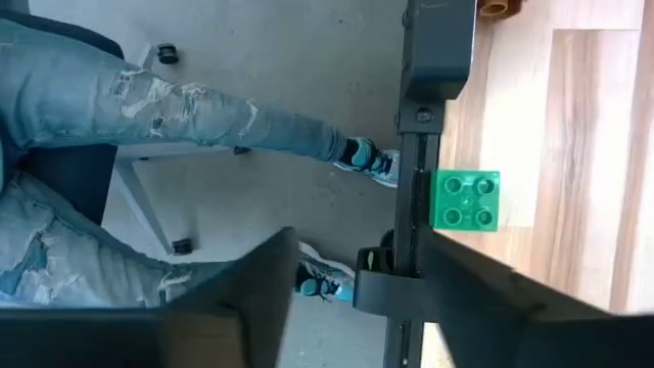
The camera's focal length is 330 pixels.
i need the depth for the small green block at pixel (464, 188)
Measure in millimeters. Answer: 170
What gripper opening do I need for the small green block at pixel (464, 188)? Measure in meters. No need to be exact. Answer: 0.03
